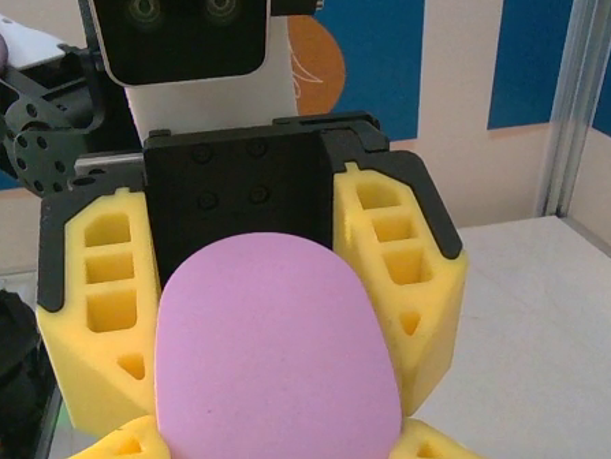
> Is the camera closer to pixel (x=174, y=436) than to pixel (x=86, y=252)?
yes
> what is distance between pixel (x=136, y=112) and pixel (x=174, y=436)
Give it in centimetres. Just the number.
11.5
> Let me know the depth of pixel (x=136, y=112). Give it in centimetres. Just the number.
16.4
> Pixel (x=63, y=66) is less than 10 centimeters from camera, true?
no
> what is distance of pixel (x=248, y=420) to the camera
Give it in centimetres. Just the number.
7.8
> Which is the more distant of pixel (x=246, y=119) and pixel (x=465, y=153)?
pixel (x=465, y=153)
